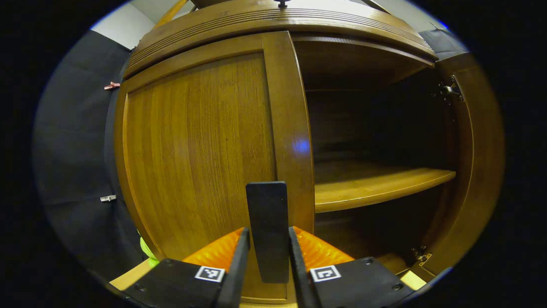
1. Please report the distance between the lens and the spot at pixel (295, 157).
The depth is 14.6 centimetres.
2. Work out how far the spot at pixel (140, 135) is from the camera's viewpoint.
15.5 centimetres or so.
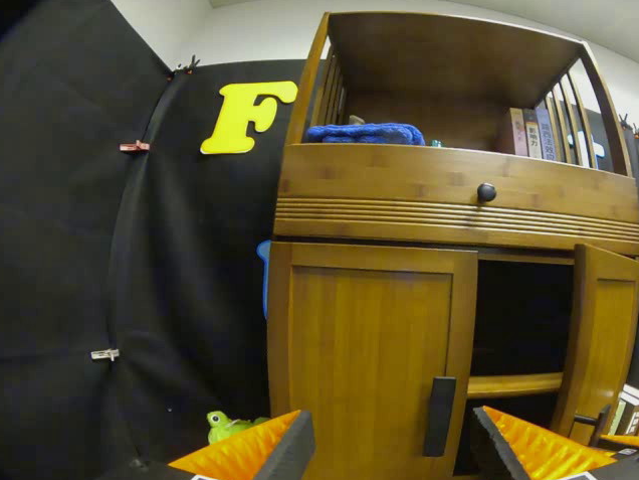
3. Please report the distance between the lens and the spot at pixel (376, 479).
The depth is 36.9 centimetres.
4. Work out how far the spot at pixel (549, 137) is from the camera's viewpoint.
58.5 centimetres or so.
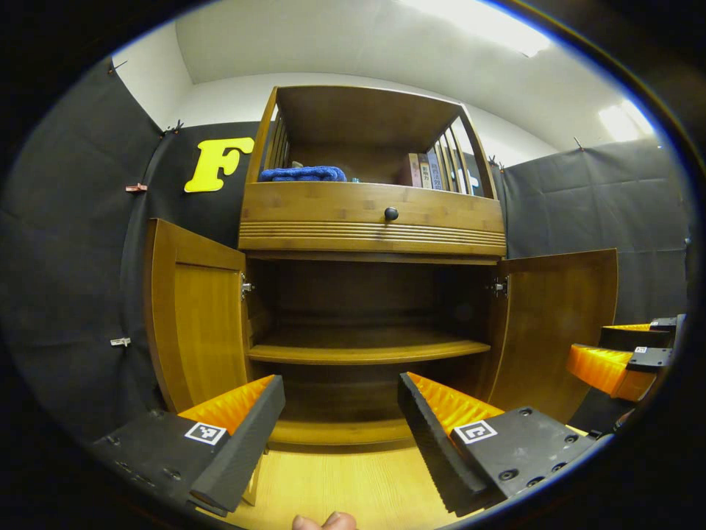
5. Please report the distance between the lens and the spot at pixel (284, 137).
The depth is 70.6 centimetres.
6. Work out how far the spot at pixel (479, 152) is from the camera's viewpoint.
50.2 centimetres or so.
